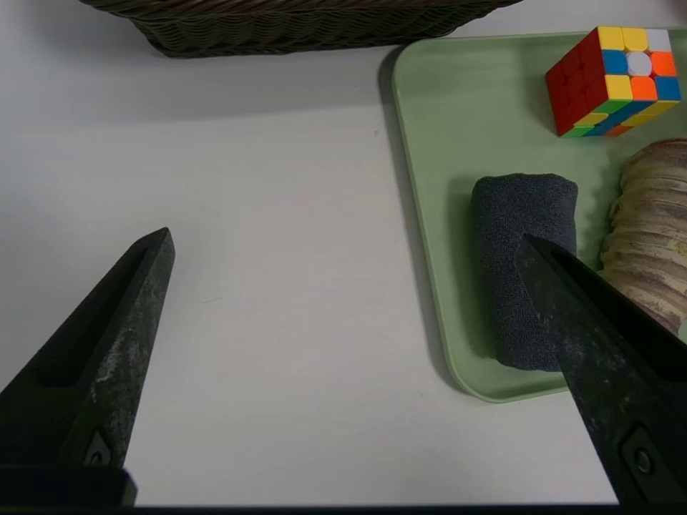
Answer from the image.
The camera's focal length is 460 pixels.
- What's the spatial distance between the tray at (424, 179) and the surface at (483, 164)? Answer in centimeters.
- That's roughly 5.0cm.
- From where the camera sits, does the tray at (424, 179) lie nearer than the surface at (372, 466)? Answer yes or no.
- No.
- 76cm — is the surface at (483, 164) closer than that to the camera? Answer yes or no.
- Yes.
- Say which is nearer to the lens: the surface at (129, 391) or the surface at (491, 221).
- The surface at (129, 391) is the nearer one.
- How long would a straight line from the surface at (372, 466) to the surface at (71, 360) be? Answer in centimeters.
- Best guess: 25.6cm.
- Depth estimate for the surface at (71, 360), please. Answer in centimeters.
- Somewhere near 7.6cm.
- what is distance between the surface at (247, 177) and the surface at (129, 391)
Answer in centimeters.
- My estimate is 24.7cm.
